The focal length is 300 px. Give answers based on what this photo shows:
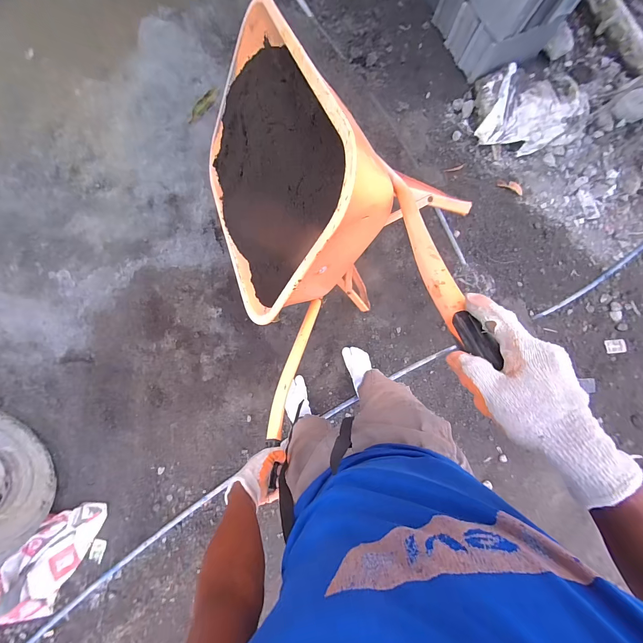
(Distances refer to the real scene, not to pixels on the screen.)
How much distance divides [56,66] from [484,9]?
1.906 metres

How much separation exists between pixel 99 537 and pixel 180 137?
1.754 meters

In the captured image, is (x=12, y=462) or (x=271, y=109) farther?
(x=12, y=462)

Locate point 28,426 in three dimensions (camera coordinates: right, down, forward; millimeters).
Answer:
(-1201, 430, 1216)

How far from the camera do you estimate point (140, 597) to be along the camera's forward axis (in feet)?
3.839

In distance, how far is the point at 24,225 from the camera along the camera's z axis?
131.2 cm

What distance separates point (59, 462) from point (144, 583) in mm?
594

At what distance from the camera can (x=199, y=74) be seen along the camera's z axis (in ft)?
4.614

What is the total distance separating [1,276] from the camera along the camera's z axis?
1274mm

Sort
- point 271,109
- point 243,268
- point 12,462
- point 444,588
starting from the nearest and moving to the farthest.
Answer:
point 444,588 → point 271,109 → point 243,268 → point 12,462

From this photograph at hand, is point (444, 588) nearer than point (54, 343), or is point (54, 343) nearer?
point (444, 588)

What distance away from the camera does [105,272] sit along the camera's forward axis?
1292mm

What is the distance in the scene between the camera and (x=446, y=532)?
0.754 feet

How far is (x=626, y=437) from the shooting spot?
1.393 m

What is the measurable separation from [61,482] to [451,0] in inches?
104.76

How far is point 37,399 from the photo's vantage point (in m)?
1.248

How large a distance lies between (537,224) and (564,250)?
0.570 ft

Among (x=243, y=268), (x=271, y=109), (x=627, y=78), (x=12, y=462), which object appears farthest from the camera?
(x=627, y=78)

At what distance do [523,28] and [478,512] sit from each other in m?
1.828

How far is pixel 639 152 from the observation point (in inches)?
54.65

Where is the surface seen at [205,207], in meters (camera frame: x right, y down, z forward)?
(-0.533, -0.524, 1.364)

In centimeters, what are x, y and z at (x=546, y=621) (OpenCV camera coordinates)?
(11.8, 15.7, 15.6)

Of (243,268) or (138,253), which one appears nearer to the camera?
(243,268)
